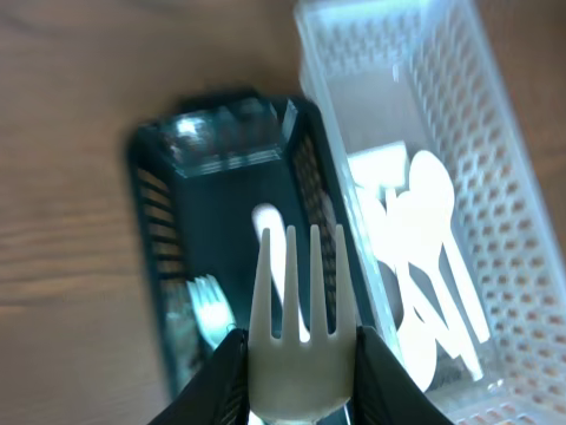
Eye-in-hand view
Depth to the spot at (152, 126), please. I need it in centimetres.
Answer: I'd estimate 23.6 cm.
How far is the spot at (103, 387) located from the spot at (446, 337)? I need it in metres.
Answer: It's about 0.280 m.
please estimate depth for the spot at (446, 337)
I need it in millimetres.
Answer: Looks like 320 mm.
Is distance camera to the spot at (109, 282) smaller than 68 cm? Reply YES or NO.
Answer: YES
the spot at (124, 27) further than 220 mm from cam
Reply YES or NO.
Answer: YES
